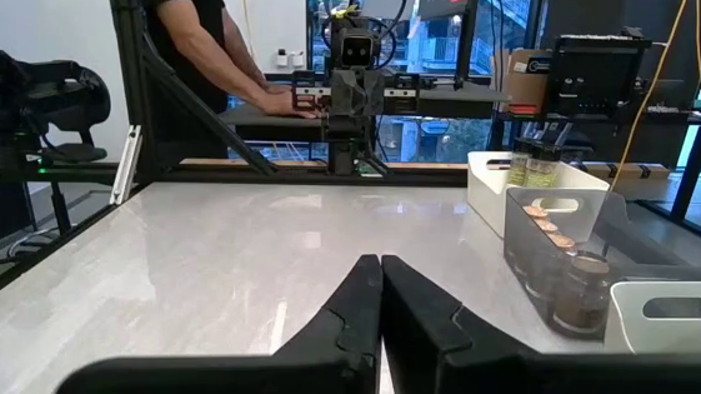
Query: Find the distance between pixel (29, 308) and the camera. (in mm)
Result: 382 millimeters
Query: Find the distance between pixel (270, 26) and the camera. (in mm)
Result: 2990 millimeters
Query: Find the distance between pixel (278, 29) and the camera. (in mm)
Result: 2997 millimeters
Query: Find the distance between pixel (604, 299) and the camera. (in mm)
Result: 350 millimeters
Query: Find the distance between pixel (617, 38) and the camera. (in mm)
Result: 2198 millimeters
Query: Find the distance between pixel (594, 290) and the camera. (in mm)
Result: 349 millimeters
